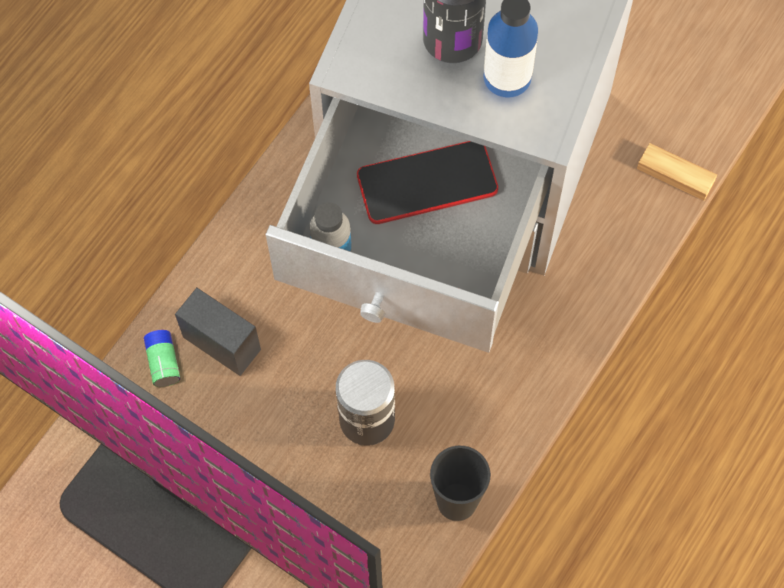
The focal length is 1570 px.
[INFO] the battery z-depth (m): 1.9
[INFO] the battery at (161, 358) ↔ the bottle at (511, 49) distance (m): 0.6
[INFO] viewer distance to the bottle at (511, 49) (m): 1.6
[INFO] 3D distance between the cup at (459, 481) and the box at (218, 331) (m): 0.3
[INFO] viewer distance to the cup (m): 1.8
